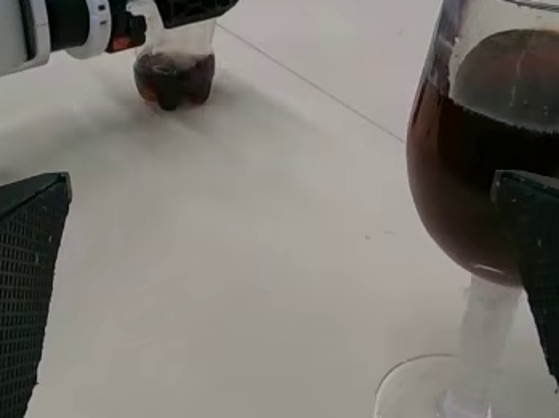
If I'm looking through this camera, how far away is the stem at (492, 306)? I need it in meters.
It's roughly 0.207 m from the lens.
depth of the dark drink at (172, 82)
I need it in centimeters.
It's roughly 45.4 cm from the lens.
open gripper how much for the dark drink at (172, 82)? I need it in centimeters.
My estimate is 5.7 cm.
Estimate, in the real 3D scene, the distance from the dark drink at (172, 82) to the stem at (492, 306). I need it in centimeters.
Roughly 29.2 cm.
